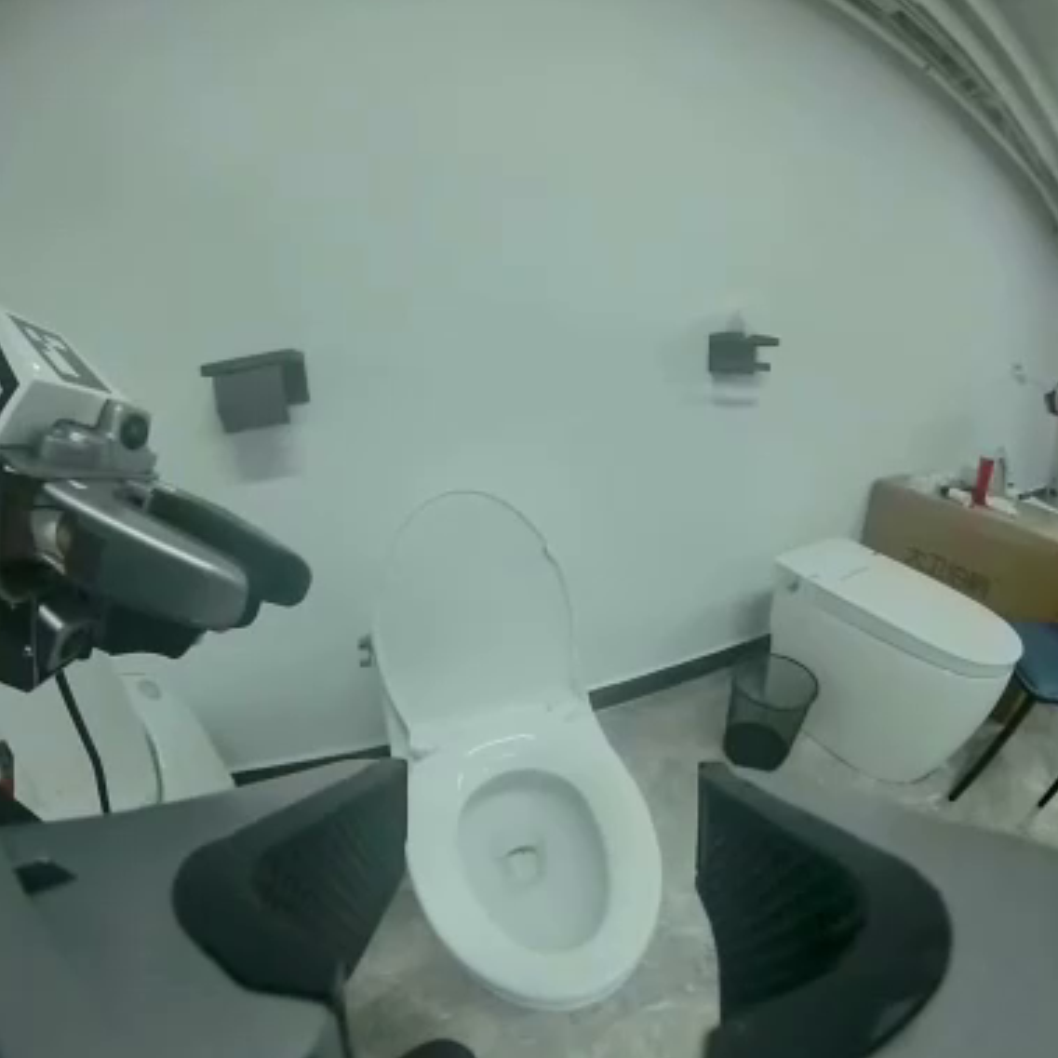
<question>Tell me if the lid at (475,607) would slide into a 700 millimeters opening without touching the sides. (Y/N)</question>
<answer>Y.</answer>
